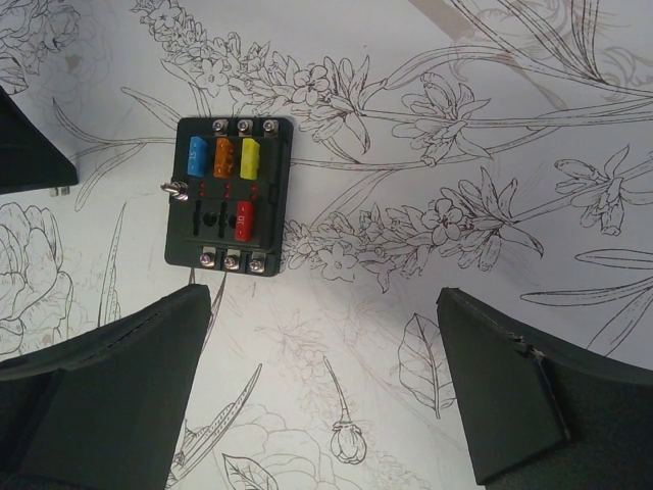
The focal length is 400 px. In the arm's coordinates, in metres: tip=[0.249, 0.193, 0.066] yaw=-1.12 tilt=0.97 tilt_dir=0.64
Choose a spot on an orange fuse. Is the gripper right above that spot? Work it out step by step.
Orange fuse: pixel (222, 167)
Going straight down, the gripper lands at: (350, 289)
Offset right in the image: about -0.057 m
Offset up in the image: about 0.060 m
Image right, in the arm's axes = (cos(yaw), sin(yaw)) = (cos(-1.12), sin(-1.12)) = (0.436, -0.900)
Image up, in the arm's axes = (-sin(yaw), cos(yaw)) = (0.900, 0.436)
Move = offset right * image right + offset up * image up = -0.057 * (0.436, -0.900) + 0.060 * (0.900, 0.436) = (0.029, 0.077) m
Target = tip + move = (0.249, 0.193) + (0.029, 0.077) = (0.278, 0.270) m
Distance to move = sqrt(0.029^2 + 0.077^2) = 0.082 m
Lined up (within 0.02 m)? 0.082 >= 0.02, so no
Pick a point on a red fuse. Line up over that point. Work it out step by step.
Red fuse: pixel (246, 208)
Going straight down, the gripper lands at: (350, 289)
Offset right in the image: about -0.043 m
Offset up in the image: about 0.039 m
Image right, in the arm's axes = (cos(yaw), sin(yaw)) = (cos(-1.12), sin(-1.12)) = (0.436, -0.900)
Image up, in the arm's axes = (-sin(yaw), cos(yaw)) = (0.900, 0.436)
Move = offset right * image right + offset up * image up = -0.043 * (0.436, -0.900) + 0.039 * (0.900, 0.436) = (0.016, 0.056) m
Target = tip + move = (0.249, 0.193) + (0.016, 0.056) = (0.265, 0.249) m
Distance to move = sqrt(0.016^2 + 0.056^2) = 0.058 m
Already lined up (within 0.02 m)? 0.058 >= 0.02, so no
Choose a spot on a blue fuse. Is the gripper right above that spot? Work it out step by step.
Blue fuse: pixel (198, 145)
Going straight down, the gripper lands at: (350, 289)
Offset right in the image: about -0.070 m
Offset up in the image: about 0.073 m
Image right, in the arm's axes = (cos(yaw), sin(yaw)) = (cos(-1.12), sin(-1.12)) = (0.436, -0.900)
Image up, in the arm's axes = (-sin(yaw), cos(yaw)) = (0.900, 0.436)
Move = offset right * image right + offset up * image up = -0.070 * (0.436, -0.900) + 0.073 * (0.900, 0.436) = (0.035, 0.095) m
Target = tip + move = (0.249, 0.193) + (0.035, 0.095) = (0.284, 0.288) m
Distance to move = sqrt(0.035^2 + 0.095^2) = 0.101 m
Lined up (within 0.02 m)? 0.101 >= 0.02, so no
